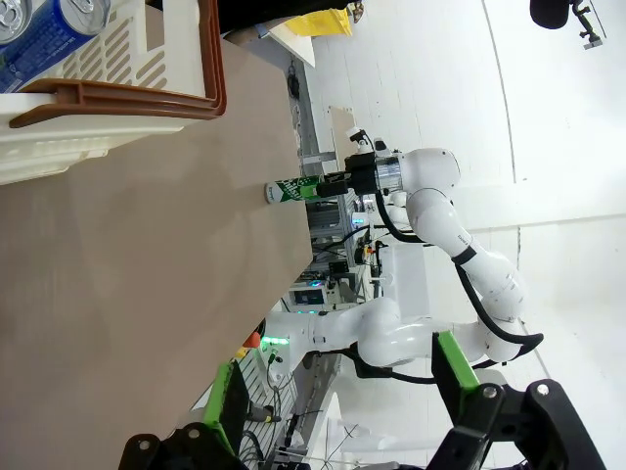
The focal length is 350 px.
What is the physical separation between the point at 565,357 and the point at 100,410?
420.4 centimetres

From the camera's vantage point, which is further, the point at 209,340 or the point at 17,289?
the point at 209,340

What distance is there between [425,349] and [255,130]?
673mm

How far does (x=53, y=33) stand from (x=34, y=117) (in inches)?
5.05

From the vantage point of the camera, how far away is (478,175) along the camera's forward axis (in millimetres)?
4068

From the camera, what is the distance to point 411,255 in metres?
2.699

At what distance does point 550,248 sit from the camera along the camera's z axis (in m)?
3.894

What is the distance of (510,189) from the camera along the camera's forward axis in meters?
3.955

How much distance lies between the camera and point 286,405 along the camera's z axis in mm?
1117

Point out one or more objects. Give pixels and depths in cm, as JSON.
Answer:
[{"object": "green can", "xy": [290, 189], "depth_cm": 78.2}, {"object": "yellow basket", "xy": [319, 23], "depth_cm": 107.0}]

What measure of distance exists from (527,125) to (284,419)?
434.5cm

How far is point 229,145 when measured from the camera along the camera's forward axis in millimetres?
630

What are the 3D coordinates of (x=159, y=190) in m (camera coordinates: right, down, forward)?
(-0.217, -0.085, 0.441)

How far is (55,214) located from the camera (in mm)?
277

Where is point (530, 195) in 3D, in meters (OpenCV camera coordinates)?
(2.649, -0.730, 3.863)

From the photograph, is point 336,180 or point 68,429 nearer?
point 68,429

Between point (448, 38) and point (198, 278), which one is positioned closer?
point (198, 278)

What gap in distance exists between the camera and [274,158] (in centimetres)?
84.3
